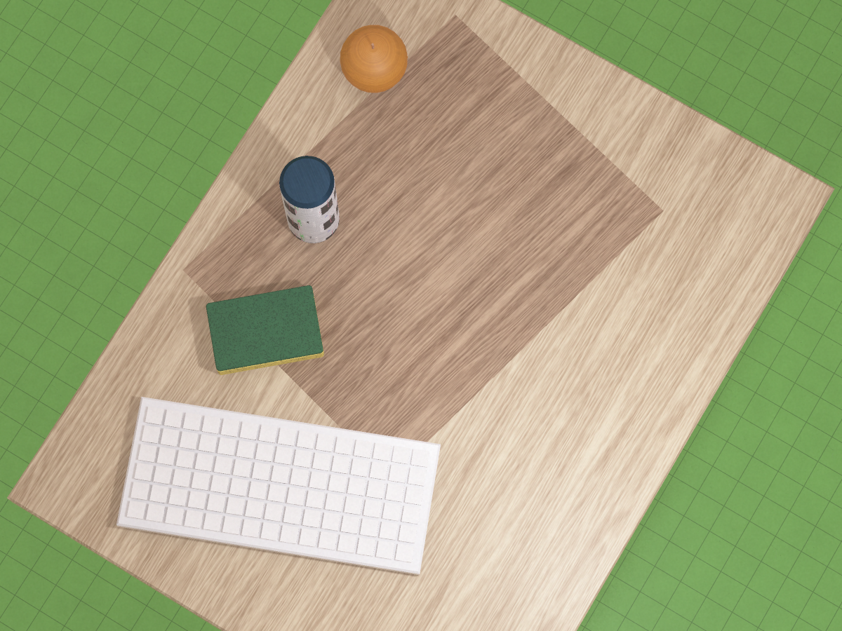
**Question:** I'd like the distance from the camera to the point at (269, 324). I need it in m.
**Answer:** about 2.17 m

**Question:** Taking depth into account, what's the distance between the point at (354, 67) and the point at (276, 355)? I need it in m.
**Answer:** about 0.30 m

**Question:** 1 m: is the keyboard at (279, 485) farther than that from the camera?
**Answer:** yes

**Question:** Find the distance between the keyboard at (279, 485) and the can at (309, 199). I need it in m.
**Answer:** about 0.29 m

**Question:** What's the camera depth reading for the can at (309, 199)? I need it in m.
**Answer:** about 2.09 m

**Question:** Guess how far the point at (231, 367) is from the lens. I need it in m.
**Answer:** about 2.16 m

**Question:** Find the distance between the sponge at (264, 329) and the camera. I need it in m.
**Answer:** about 2.17 m

